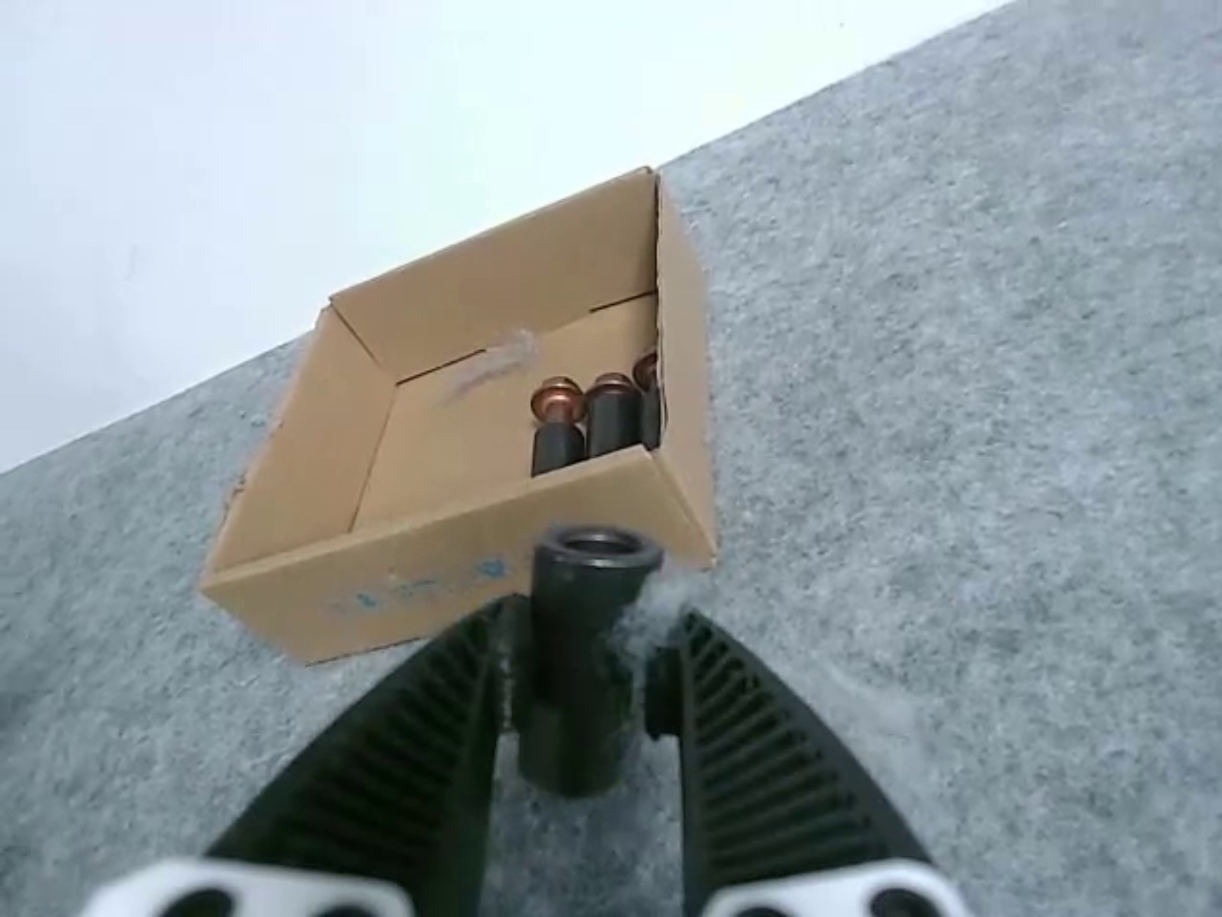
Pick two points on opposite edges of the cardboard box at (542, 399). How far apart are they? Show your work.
True size ≈ 15.5 cm
Edge pixels: (247, 474), (705, 359)
Apparent size = √((705 - 247)² + (474 - 359)²) = 472 px
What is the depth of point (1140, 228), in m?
0.25
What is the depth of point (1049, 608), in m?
0.19
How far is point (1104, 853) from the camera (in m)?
0.16
